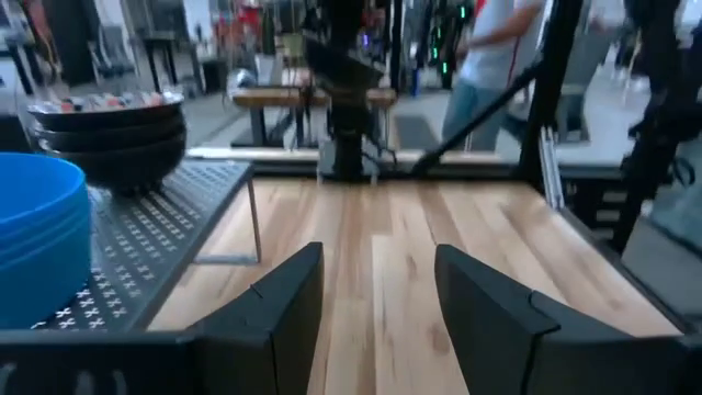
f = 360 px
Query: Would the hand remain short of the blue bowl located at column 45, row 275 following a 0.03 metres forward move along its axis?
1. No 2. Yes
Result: 2
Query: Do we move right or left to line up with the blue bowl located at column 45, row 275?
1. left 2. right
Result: 1
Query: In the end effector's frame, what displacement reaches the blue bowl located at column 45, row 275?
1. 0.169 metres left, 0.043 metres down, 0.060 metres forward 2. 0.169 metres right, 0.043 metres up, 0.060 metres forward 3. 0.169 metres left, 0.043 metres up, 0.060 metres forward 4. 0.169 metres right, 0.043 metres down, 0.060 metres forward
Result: 1
